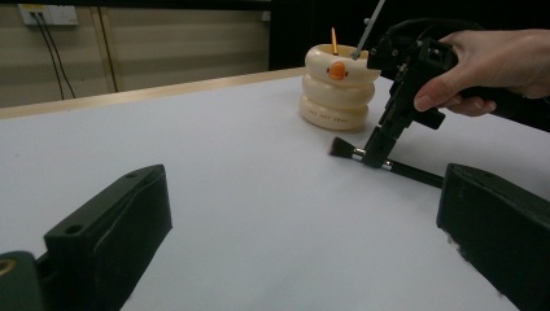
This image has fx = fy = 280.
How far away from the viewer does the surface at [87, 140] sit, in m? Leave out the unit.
0.310
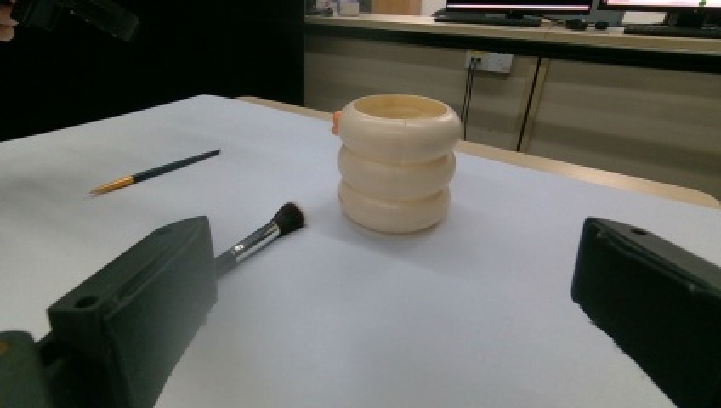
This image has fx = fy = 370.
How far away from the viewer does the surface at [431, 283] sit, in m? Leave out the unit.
0.266
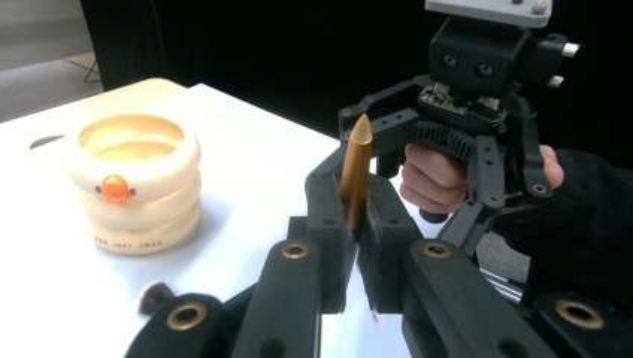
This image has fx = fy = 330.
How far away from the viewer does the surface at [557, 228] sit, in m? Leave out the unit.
0.268
